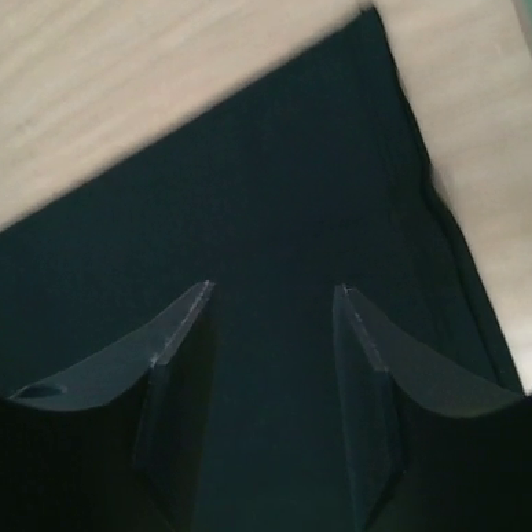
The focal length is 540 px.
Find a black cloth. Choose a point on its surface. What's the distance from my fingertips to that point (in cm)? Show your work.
Where the fingertips would meet: pixel (272, 294), depth ≈ 14.9 cm
Black cloth: pixel (290, 194), depth ≈ 31.6 cm
Ahead = object depth - fingertip depth = 31.6 - 14.9 = 16.7 cm
Right of the fingertips ≈ 0.8 cm
Down from the fingertips ≈ -3.8 cm
Distance = sqrt(ahead^2 + right^2 + down^2) = sqrt(16.7^2 + 0.8^2 + (-3.8)^2) = 17.1 cm
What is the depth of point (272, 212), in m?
0.324
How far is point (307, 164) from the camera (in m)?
0.310
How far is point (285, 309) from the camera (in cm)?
32.2
